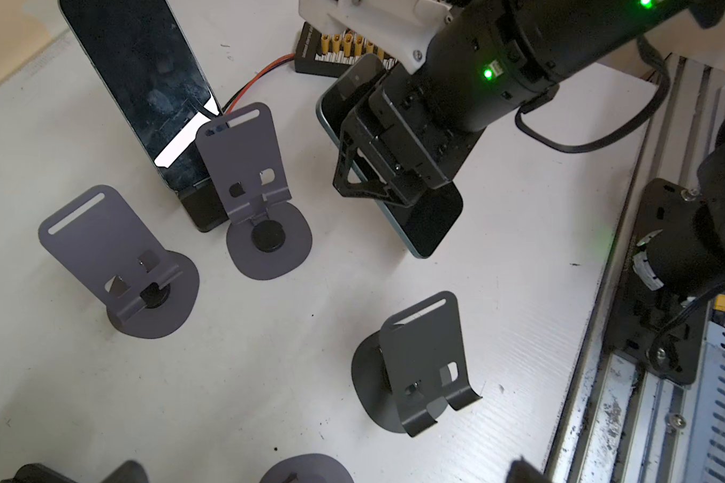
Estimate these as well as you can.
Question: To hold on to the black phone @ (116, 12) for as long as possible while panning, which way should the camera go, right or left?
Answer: left

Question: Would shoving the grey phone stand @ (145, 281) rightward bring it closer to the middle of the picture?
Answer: yes

